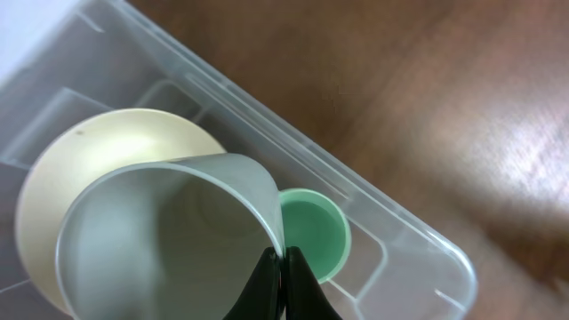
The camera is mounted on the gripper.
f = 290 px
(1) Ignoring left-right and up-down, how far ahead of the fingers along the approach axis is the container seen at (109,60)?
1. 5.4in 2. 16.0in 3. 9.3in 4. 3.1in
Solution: 3.
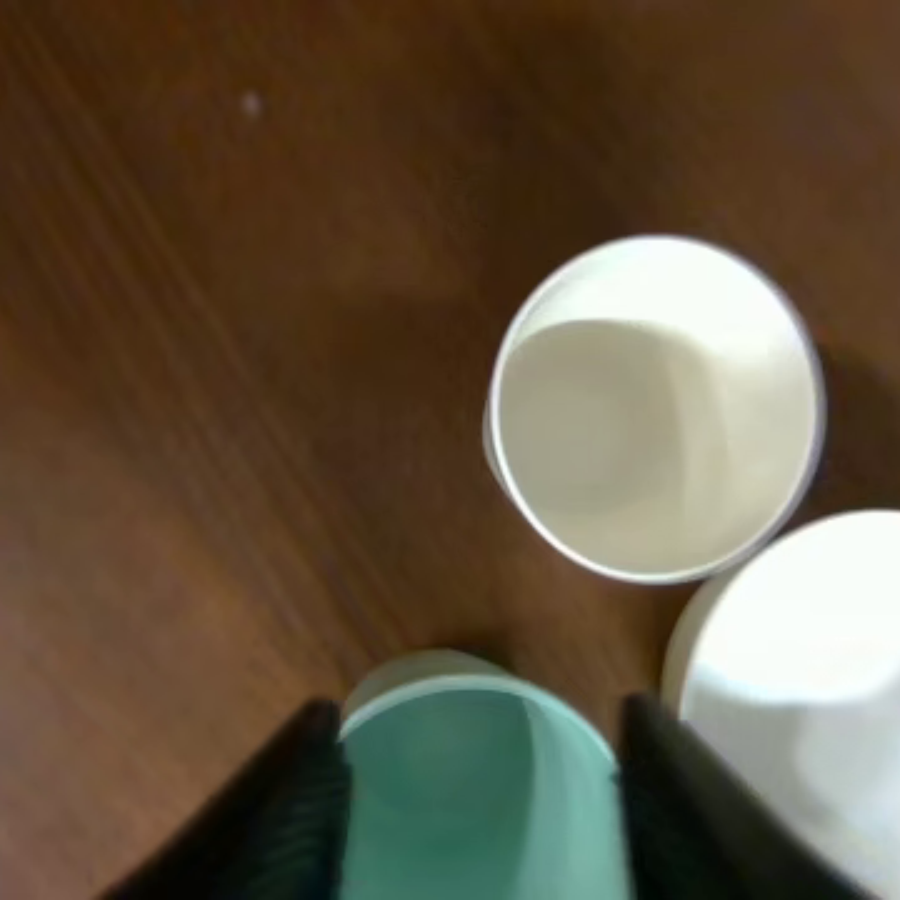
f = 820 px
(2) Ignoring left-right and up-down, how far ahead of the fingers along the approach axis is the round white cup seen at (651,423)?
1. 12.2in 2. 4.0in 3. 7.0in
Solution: 3.
